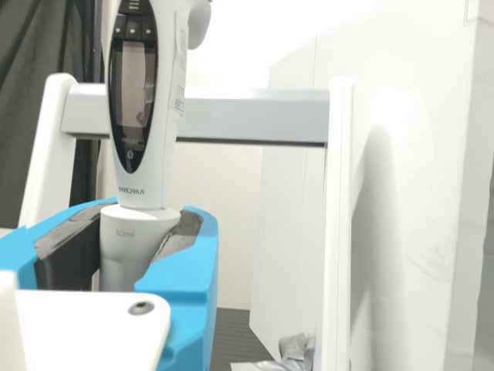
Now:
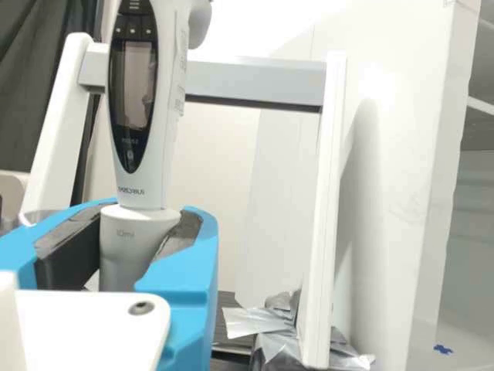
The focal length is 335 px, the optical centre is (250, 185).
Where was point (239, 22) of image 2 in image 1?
[242, 22]
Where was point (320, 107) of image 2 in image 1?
[325, 141]
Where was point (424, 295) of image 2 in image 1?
[453, 360]
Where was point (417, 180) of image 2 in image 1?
[440, 229]
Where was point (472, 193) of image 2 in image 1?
out of view
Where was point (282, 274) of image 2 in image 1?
[295, 311]
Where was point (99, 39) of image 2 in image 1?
[101, 50]
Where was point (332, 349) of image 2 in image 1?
out of view
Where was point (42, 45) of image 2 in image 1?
[44, 61]
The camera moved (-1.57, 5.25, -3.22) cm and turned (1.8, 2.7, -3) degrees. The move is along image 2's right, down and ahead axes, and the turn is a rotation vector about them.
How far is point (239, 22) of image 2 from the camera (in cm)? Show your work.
In image 1: (242, 22)
Lens distortion: small
Without the rotation = (242, 22) rotated by (-1.8, -2.7, 3) degrees = (235, 34)
Shift in y = 34 - 22 = 12 px
Pixels from centre = 34 - 185 = -151 px
Depth = (focal length * move down - pixels from centre * move ahead) / shift = (335 * 5.25 - (-151) * (-3.22)) / 12 = (1758.75 - 486.22) / 12 = 1272.53 / 12 = 106.0 cm
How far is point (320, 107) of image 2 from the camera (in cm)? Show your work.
In image 1: (325, 141)
Lens distortion: small
Without the rotation = (325, 141) rotated by (-1.8, -2.7, 3) degrees = (310, 156)
Shift in y = 156 - 107 = 49 px
Pixels from centre = 156 - 185 = -29 px
Depth = (focal length * move down - pixels from centre * move ahead) / shift = (335 * 5.25 - (-29) * (-3.22)) / 49 = (1758.75 - 93.38) / 49 = 1665.37 / 49 = 34.0 cm
